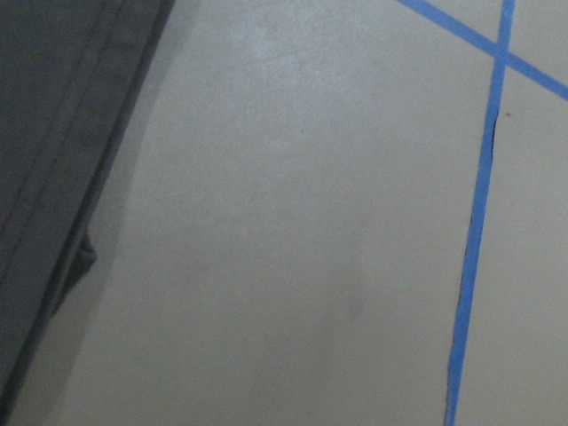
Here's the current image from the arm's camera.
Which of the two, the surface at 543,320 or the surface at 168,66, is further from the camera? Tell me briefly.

The surface at 543,320 is the more distant one.

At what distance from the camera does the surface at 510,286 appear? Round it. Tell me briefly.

24 centimeters or so.

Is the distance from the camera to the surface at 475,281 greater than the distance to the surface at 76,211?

Yes

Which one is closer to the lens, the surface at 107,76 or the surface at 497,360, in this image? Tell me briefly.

The surface at 107,76 is closest.

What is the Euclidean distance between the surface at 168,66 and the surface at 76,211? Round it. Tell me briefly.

Straight line: 7 centimeters.

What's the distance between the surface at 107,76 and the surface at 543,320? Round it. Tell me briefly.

approx 27 centimeters

